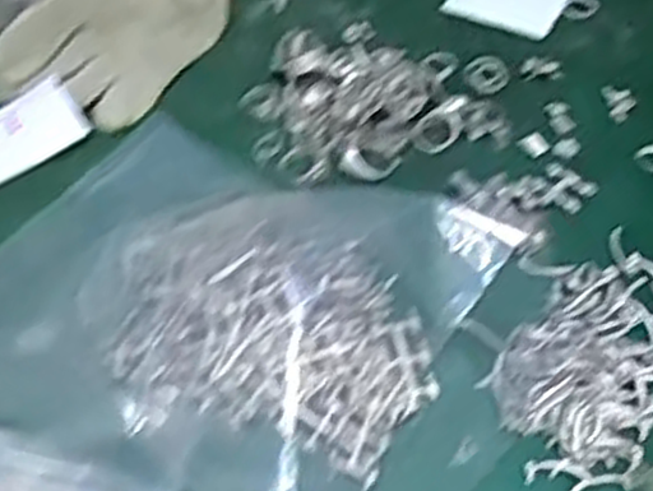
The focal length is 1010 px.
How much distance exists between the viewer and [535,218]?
54.6cm

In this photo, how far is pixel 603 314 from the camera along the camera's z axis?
50.7 centimetres

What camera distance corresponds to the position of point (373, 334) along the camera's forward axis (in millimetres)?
496

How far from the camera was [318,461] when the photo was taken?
0.461 metres

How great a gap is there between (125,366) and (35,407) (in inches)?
1.80

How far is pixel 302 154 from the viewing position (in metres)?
0.595

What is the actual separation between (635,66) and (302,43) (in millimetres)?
206

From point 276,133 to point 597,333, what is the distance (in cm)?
22.7

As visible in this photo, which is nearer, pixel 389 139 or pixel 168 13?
pixel 389 139

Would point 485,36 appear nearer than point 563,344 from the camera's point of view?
No

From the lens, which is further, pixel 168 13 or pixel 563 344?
pixel 168 13

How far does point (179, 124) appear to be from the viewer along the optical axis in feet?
2.012

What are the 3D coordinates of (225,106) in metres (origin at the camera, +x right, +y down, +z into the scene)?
(-0.060, -0.083, 0.625)

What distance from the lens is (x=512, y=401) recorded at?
480mm

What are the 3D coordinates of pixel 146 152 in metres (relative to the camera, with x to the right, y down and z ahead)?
(-0.102, -0.052, 0.598)

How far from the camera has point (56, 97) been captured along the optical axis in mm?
626

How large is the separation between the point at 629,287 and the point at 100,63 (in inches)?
13.85

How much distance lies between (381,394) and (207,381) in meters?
0.087

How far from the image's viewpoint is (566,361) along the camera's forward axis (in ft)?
1.590

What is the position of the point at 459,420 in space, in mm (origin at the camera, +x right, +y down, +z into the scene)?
(64, 84, 478)

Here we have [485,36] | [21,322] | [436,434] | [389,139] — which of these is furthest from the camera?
[485,36]

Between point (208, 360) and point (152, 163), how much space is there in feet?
0.462

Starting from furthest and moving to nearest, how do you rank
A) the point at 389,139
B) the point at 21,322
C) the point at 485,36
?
1. the point at 485,36
2. the point at 389,139
3. the point at 21,322
